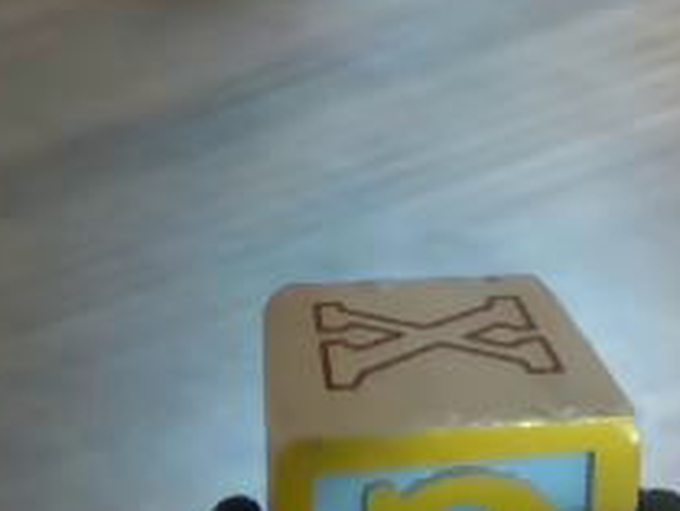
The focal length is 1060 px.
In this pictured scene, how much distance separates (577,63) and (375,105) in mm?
35

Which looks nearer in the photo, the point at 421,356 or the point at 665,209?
the point at 421,356

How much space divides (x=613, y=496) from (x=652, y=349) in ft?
0.377

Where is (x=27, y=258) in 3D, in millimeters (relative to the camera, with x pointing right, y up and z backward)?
(-50, 0, -175)

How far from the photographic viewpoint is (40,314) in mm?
179

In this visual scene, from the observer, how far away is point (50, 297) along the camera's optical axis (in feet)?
0.584

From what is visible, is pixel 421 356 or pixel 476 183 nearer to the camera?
pixel 421 356

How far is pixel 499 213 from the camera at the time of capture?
182mm

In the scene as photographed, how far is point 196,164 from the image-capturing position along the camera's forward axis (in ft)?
0.563

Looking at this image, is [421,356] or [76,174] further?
[76,174]

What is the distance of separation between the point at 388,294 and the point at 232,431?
88 mm

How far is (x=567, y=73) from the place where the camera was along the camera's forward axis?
0.173 meters

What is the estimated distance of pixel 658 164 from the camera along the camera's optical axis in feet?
0.595

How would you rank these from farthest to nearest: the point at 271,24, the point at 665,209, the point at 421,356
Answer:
the point at 665,209 → the point at 271,24 → the point at 421,356

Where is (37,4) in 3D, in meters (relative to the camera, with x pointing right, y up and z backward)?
(-0.045, 0.037, -0.159)

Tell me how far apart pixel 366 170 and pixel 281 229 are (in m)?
0.017

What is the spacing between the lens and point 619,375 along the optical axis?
7.80 inches

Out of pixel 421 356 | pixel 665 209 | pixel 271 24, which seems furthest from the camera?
pixel 665 209

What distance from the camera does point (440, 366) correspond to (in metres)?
0.097

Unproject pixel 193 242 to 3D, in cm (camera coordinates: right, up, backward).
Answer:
(-2.4, 0.2, -17.7)

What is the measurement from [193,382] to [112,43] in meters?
0.061

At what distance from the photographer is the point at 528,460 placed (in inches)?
3.42
